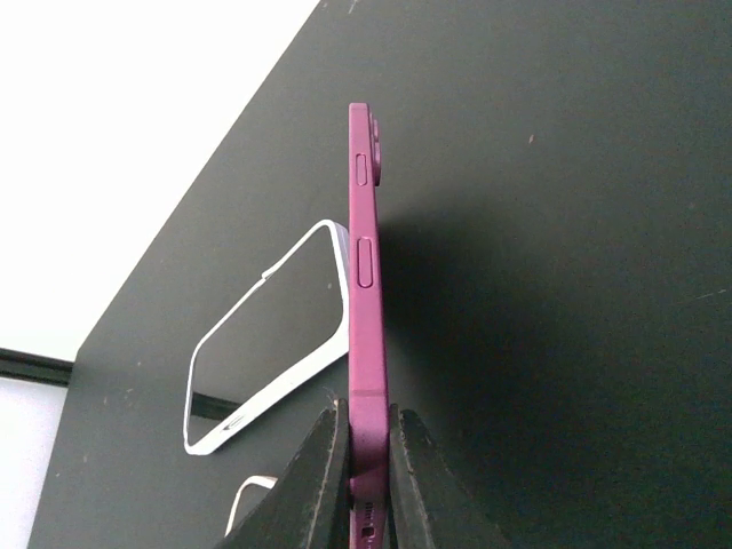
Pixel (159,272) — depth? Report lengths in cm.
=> About 48.3 cm.
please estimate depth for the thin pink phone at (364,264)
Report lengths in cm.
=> About 10.9 cm.
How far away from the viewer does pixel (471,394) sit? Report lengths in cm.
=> About 14.7 cm.
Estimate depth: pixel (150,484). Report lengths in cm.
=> About 31.3 cm.
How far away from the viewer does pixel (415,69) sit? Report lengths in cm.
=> About 24.0 cm.
